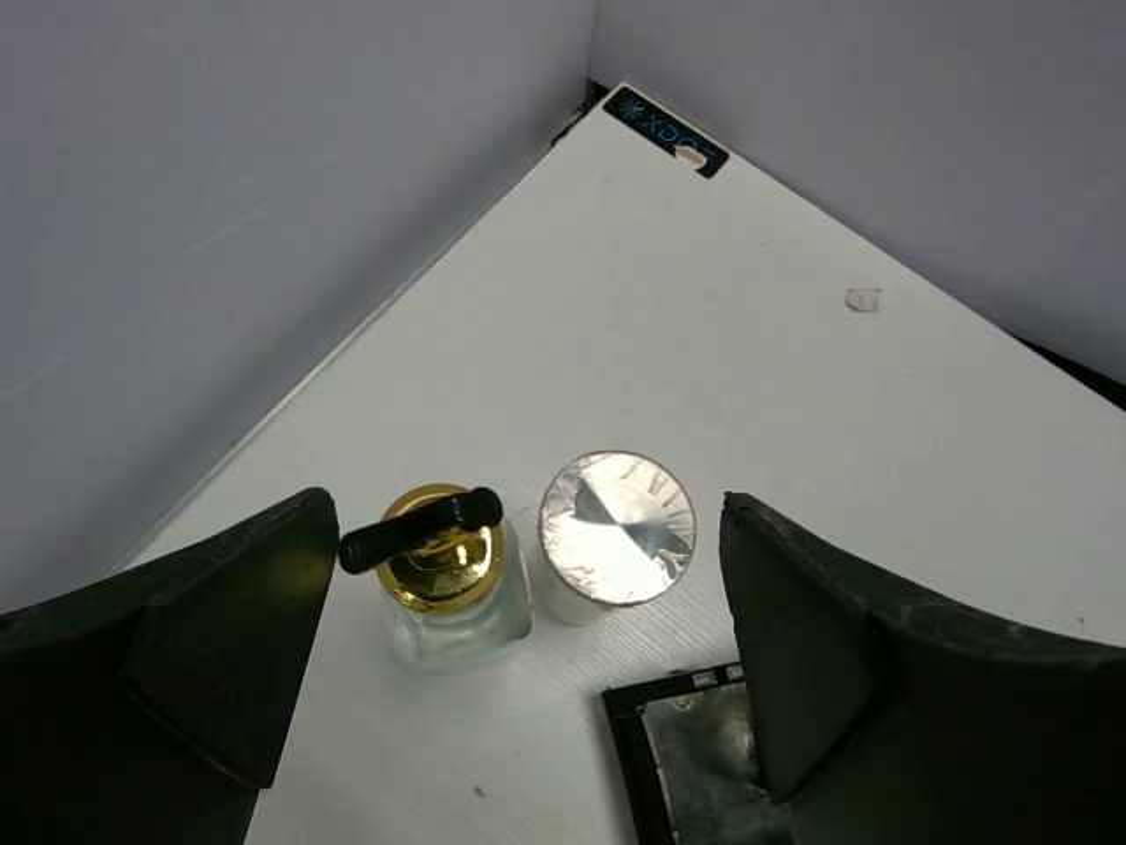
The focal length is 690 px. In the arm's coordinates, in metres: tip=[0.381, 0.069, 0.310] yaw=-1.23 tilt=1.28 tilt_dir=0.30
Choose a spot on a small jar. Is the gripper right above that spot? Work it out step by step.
Small jar: at (454, 573)
Spot straight below the gripper: (508, 558)
Gap right in the image ≈ -0.014 m
Gap up in the image ≈ -0.004 m
Image right, in the arm's axes = (cos(yaw), sin(yaw)) = (cos(-1.23), sin(-1.23)) = (0.334, -0.942)
Image up, in the arm's axes = (-sin(yaw), cos(yaw)) = (0.942, 0.334)
Move = gap right · image right + gap up · image up = -0.014 · (0.334, -0.942) + (-0.004) · (0.942, 0.334) = (-0.008, 0.012) m
New position = tip + move = (0.381, 0.069) + (-0.008, 0.012) = (0.373, 0.081) m
Length of the move = √((-0.008)² + 0.012²) = 0.014 m
Lined up (within 0.02 m)? 0.014 < 0.02, so yes
